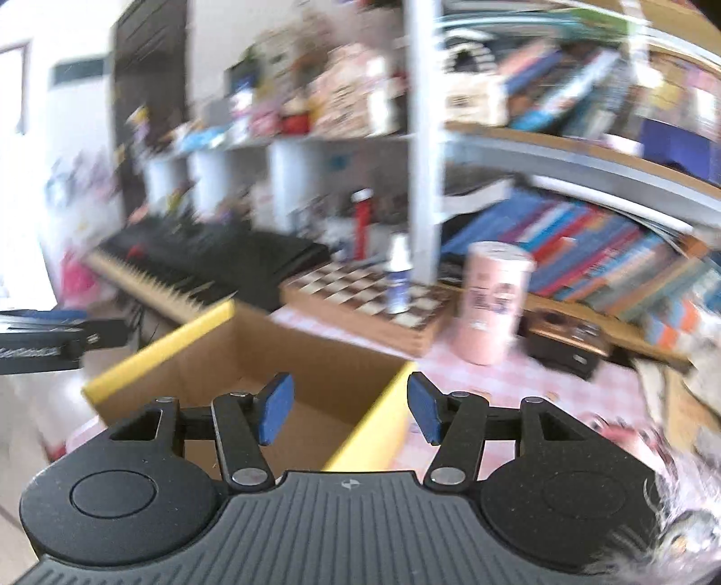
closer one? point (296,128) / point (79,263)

point (296,128)

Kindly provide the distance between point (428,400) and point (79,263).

2496 millimetres

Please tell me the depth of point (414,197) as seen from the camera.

526 millimetres

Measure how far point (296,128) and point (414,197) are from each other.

333 millimetres

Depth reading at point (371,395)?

316 millimetres

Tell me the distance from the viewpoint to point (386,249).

747 millimetres

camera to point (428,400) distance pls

103 millimetres

